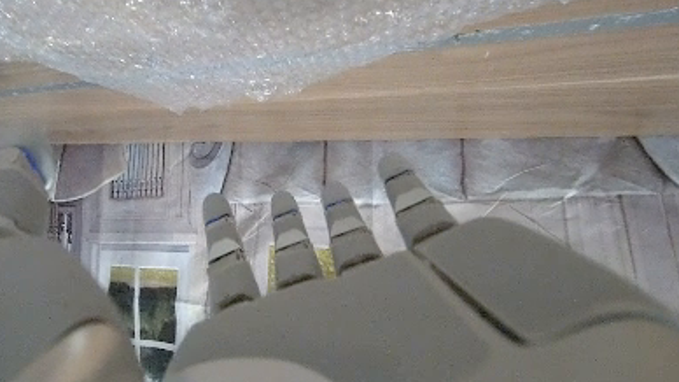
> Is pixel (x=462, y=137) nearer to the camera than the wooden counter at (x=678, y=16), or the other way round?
The wooden counter at (x=678, y=16), it seems.
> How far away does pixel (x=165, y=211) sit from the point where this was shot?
I'd estimate 66.8 centimetres.
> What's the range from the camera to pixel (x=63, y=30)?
The depth is 27.3 centimetres.
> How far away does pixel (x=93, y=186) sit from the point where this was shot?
Depth: 71.0 centimetres.
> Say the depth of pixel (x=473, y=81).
38.8 centimetres.
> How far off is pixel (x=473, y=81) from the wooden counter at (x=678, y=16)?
About 12.9 centimetres.
